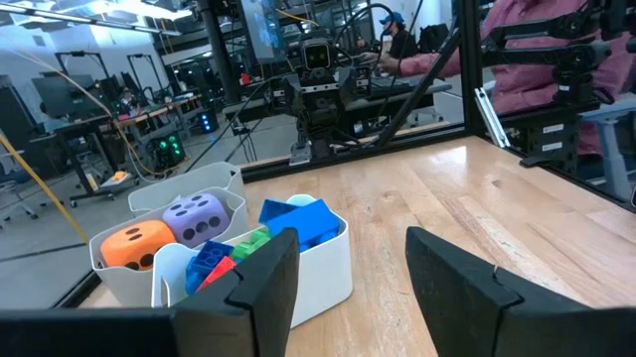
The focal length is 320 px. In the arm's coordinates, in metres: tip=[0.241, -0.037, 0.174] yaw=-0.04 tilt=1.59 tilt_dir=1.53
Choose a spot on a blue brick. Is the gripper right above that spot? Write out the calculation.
Blue brick: at (310, 218)
Where the gripper would land: below the image
Offset right in the image ≈ -0.039 m
Offset up in the image ≈ 0.199 m
Image right, in the arm's axes = (cos(yaw), sin(yaw)) = (cos(-0.04), sin(-0.04)) = (0.999, -0.040)
Image up, in the arm's axes = (-sin(yaw), cos(yaw)) = (0.040, 0.999)
Move = offset right * image right + offset up * image up = -0.039 * (0.999, -0.040) + 0.199 * (0.040, 0.999) = (-0.031, 0.200) m
Target = tip + move = (0.241, -0.037) + (-0.031, 0.200) = (0.210, 0.163) m
Length of the move = sqrt((-0.031)^2 + 0.200^2) = 0.202 m
Lined up (within 0.02 m)? 0.202 >= 0.02, so no
